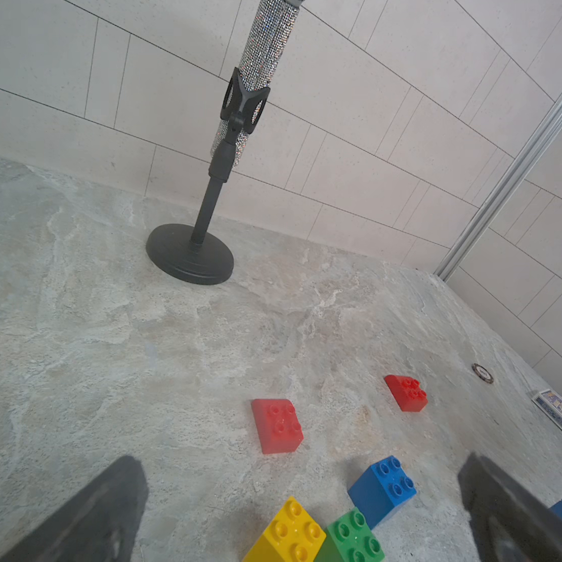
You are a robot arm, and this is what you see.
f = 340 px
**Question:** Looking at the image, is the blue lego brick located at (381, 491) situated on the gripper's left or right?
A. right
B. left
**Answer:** A. right

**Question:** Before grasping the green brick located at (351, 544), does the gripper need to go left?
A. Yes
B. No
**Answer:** B. No

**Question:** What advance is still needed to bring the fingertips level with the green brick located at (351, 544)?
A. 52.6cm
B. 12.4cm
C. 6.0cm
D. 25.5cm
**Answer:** C. 6.0cm

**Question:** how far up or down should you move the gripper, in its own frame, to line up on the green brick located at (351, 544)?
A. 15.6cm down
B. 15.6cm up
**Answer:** A. 15.6cm down

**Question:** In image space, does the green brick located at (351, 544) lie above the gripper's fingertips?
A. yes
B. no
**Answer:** B. no

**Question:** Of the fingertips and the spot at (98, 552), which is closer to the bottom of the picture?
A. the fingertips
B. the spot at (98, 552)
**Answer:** B. the spot at (98, 552)

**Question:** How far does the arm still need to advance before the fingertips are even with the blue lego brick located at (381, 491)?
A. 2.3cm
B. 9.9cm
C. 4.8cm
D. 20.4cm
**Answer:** B. 9.9cm

